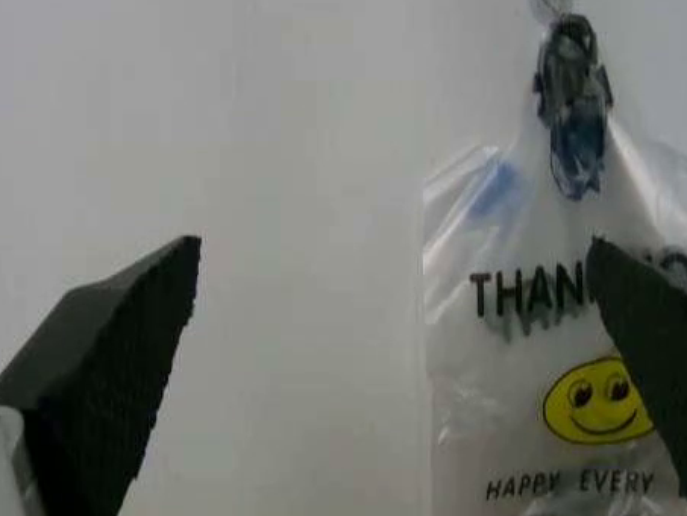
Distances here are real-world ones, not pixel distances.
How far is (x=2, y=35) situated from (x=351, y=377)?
372 millimetres

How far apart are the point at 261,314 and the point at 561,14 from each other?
0.33 metres

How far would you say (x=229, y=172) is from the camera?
434 mm

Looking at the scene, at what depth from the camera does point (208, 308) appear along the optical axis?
1.448 ft

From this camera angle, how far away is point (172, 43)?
423mm

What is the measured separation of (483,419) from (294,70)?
289mm

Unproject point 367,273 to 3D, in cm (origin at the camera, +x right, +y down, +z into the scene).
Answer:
(2.3, 1.0, 44.7)

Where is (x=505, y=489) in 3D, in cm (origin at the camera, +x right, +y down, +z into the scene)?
(15.1, 16.1, 45.4)

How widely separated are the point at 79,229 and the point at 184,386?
0.14 meters

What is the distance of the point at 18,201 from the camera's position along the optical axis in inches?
16.74

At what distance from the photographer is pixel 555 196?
0.43m

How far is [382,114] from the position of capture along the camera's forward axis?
43.7 cm

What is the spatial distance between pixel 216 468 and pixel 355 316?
16.5 centimetres

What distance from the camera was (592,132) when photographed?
0.41m

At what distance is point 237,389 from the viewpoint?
1.470 ft

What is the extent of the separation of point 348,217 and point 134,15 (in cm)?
22.5

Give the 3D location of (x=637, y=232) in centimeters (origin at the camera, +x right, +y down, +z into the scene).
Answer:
(25.2, -1.6, 41.4)

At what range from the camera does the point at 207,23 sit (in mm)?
424
